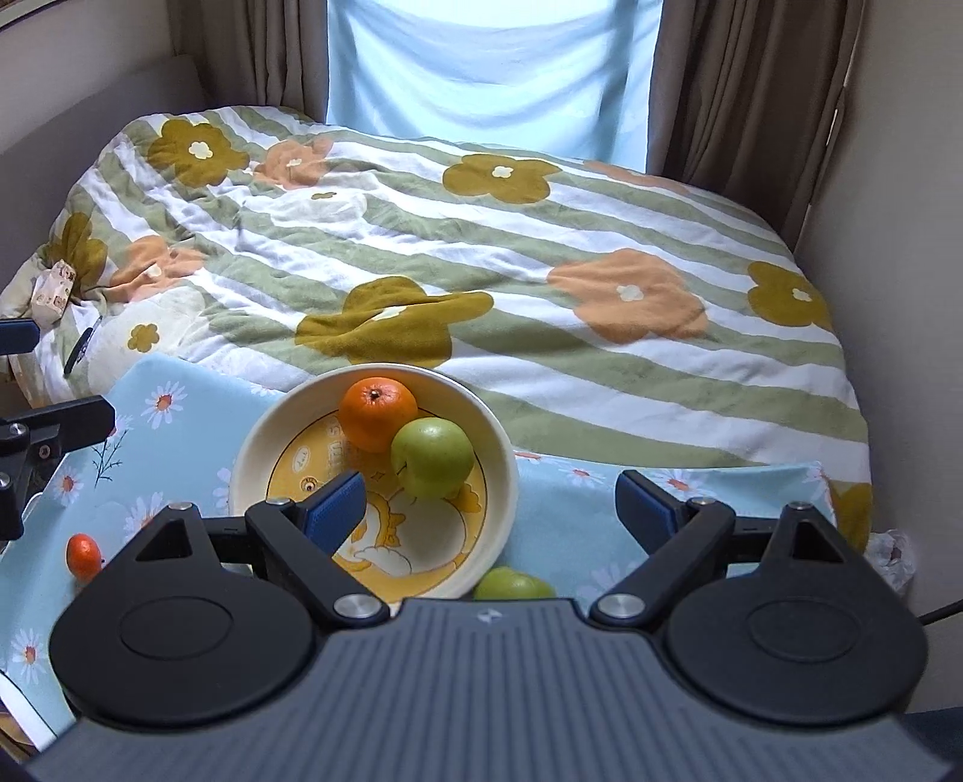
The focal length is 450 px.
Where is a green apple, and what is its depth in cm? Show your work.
Position in the image: (433, 457)
Edge pixels: (390, 458), (473, 458)
Span in the image = 473 − 390 = 83 px
Real span ≈ 5.5 cm
Distance = focal length × real span / span in the image = 450 × 5.5 / 83 = 29.8 cm
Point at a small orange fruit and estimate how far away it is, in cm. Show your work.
Position in the image: (376, 408)
Edge pixels: (349, 440), (400, 383)
Span in the image = √((400 − 349)² + (440 − 383)²) = 76 px
Real span ≈ 5.6 cm
Distance = focal length × real span / span in the image = 450 × 5.6 / 76 = 33.2 cm
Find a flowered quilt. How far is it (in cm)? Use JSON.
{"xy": [623, 316], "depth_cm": 71.3}
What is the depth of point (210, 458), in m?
0.320
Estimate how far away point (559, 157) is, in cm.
112.9
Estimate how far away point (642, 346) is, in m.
0.677
